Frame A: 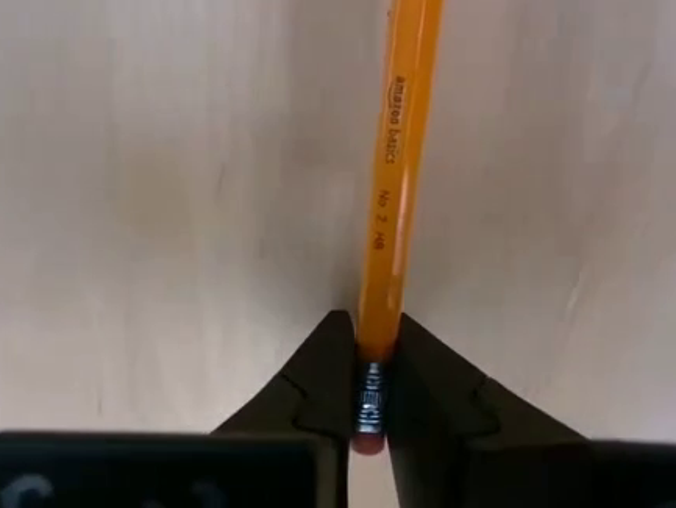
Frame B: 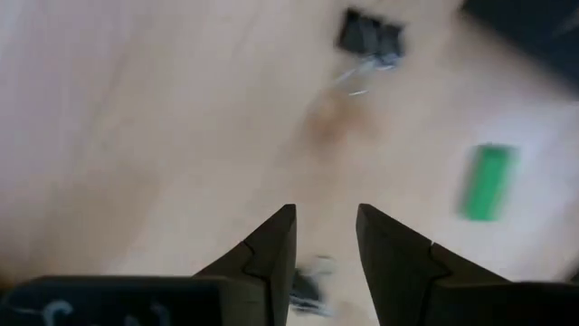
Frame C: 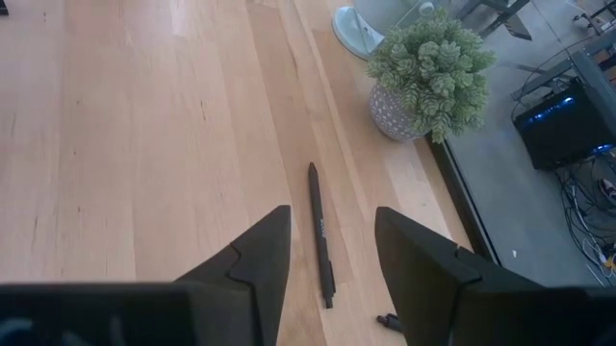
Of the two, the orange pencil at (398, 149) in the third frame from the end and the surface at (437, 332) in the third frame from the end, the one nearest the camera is the orange pencil at (398, 149) in the third frame from the end.
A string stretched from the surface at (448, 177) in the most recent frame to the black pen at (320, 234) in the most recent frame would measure 9 inches.
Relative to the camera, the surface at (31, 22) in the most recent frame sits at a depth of 11 inches.
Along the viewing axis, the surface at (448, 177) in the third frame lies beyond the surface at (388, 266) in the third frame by 13 inches.
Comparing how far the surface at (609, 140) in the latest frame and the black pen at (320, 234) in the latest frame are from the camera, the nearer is the black pen at (320, 234) in the latest frame.
